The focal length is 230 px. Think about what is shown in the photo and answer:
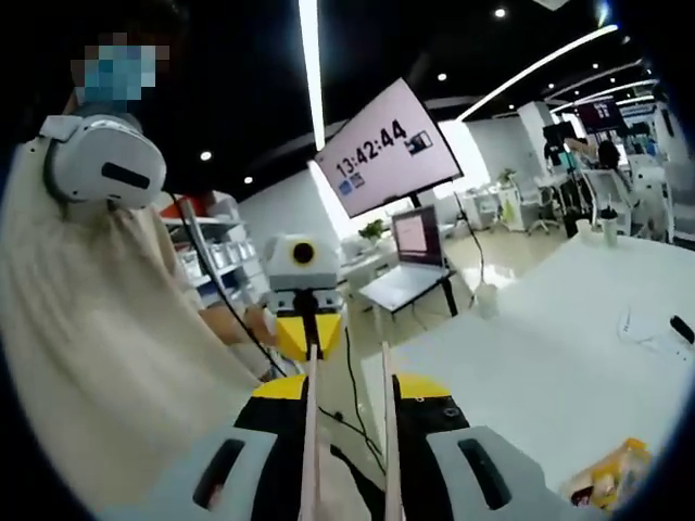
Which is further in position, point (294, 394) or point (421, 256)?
point (421, 256)

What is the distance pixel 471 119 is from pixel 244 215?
5755 mm

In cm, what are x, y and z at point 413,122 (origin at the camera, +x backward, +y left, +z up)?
(-56.1, -18.3, 43.5)

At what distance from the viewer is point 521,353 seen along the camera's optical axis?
397 mm

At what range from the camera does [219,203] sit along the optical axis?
273.6 cm

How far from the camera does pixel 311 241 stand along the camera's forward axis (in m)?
0.254

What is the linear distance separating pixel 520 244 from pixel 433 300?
1.695 metres

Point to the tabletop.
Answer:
(543, 358)

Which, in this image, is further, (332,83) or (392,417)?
(332,83)

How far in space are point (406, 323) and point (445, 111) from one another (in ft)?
15.296

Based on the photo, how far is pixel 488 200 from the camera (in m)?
3.742

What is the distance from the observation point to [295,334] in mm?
153

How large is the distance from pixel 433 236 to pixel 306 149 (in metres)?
3.992

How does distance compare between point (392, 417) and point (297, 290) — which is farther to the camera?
point (297, 290)

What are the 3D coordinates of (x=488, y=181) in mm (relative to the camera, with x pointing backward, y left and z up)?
(-4340, -3144, 2014)

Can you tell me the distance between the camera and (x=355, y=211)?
100.5cm

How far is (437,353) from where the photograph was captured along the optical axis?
565mm

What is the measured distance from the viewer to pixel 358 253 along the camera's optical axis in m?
2.652
